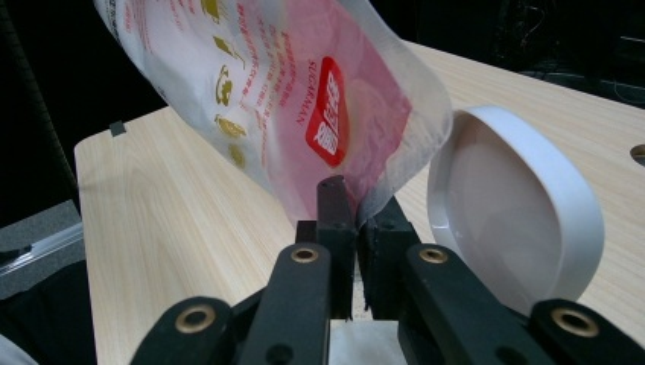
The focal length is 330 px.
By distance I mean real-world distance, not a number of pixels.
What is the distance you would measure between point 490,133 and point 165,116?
53.5 cm

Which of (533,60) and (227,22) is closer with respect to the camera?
(227,22)

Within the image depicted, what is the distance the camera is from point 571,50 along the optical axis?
1574 mm

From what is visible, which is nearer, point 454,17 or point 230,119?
point 230,119

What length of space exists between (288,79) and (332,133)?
34 mm

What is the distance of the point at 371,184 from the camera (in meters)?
0.093

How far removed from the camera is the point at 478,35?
1422 mm

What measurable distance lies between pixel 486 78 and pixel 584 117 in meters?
0.144

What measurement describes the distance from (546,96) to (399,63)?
452 millimetres

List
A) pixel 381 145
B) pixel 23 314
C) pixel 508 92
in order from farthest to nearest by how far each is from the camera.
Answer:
pixel 508 92 > pixel 23 314 > pixel 381 145

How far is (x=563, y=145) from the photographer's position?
35.9cm

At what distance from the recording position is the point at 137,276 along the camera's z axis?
0.306 metres

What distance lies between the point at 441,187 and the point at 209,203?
27.8 centimetres

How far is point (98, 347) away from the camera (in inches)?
10.17

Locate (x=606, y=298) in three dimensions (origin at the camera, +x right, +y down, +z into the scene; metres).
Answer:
(0.203, 0.083, 0.234)

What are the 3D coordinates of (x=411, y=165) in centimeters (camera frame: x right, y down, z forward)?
(2.3, -0.4, 8.6)

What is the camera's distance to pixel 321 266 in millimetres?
68

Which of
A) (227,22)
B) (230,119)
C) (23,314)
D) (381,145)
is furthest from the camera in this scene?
(23,314)

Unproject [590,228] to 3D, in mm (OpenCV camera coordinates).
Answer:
(67, 12, 82)

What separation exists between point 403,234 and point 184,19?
0.503ft

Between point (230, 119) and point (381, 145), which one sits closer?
point (381, 145)

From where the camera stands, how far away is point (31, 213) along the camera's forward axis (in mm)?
1137

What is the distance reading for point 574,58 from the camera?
1.566 metres
